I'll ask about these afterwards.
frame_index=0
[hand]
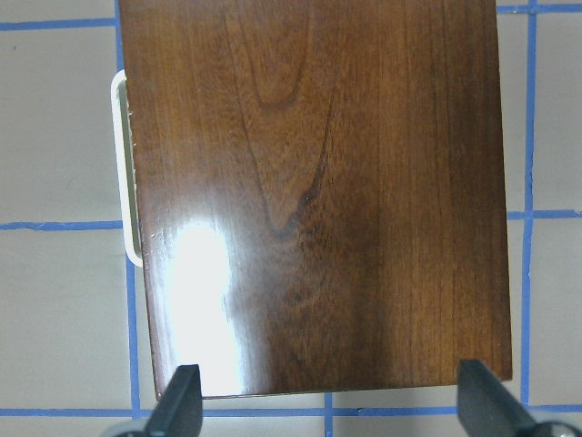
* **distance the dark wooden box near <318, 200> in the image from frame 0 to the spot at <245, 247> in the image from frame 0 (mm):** 62
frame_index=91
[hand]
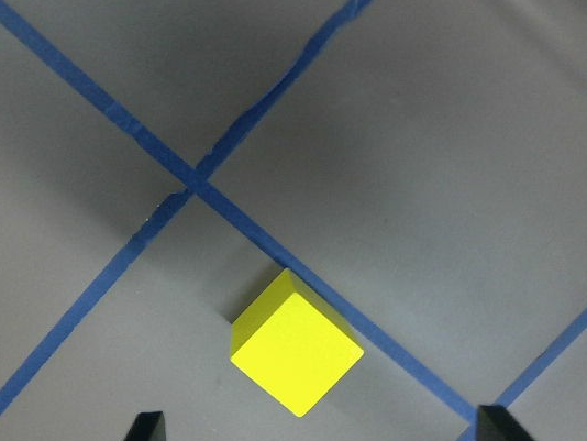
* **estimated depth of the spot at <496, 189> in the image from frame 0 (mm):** 295
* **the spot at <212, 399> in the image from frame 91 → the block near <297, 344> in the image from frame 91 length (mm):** 78
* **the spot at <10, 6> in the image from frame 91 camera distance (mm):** 252
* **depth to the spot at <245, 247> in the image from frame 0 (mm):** 301
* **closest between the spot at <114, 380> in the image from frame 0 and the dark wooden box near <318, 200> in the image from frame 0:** dark wooden box near <318, 200> in the image from frame 0
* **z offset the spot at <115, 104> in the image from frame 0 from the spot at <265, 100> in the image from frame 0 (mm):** 92
